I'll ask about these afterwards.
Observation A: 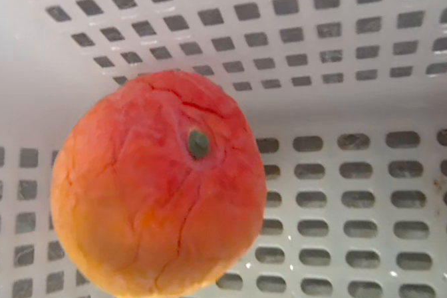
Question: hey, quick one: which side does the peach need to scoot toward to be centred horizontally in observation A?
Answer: right

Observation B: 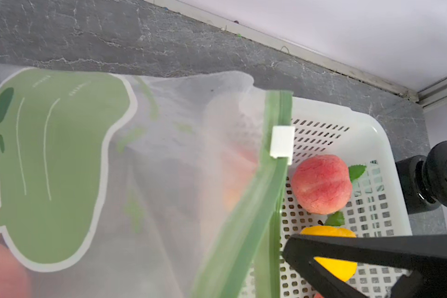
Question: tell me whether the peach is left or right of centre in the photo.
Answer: right

